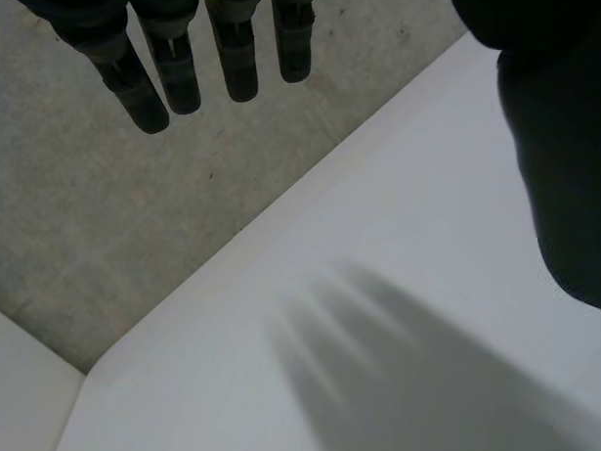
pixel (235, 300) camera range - 42.1 centimetres
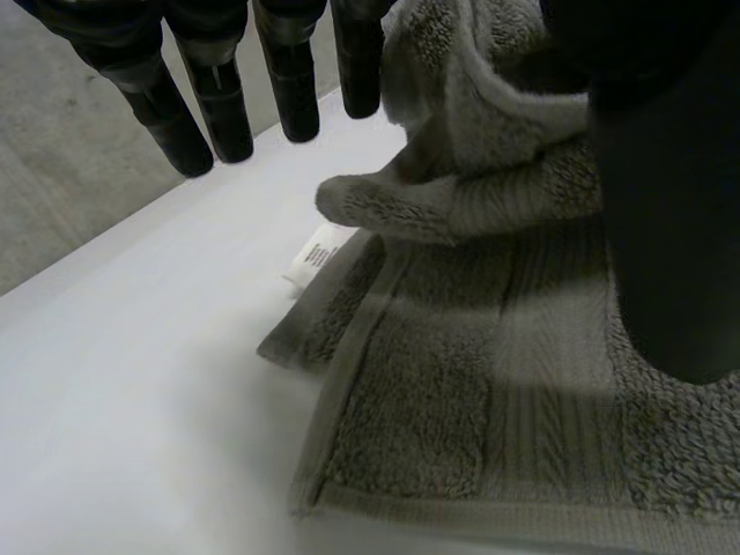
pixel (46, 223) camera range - 56.6 centimetres
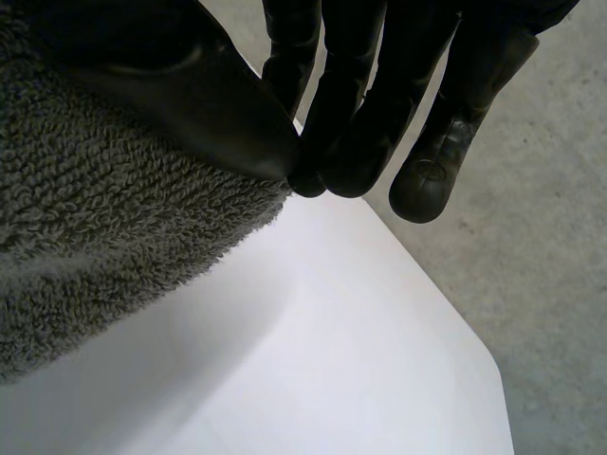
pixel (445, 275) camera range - 68.8 centimetres
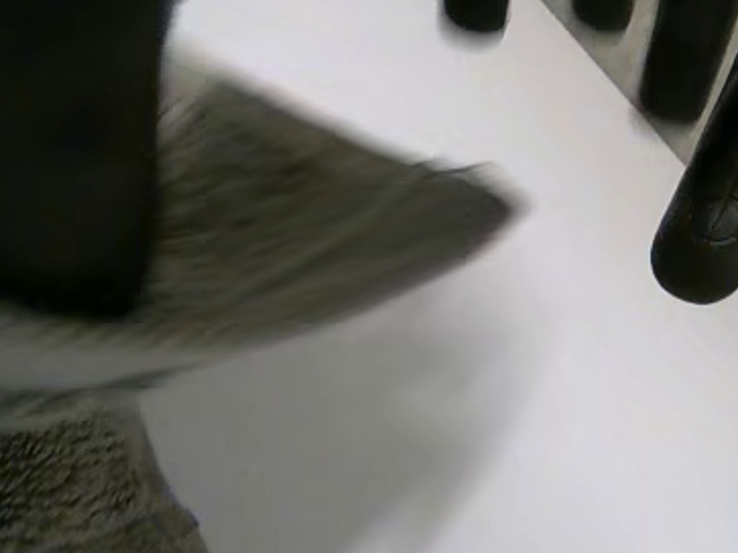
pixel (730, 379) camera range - 37.3 centimetres
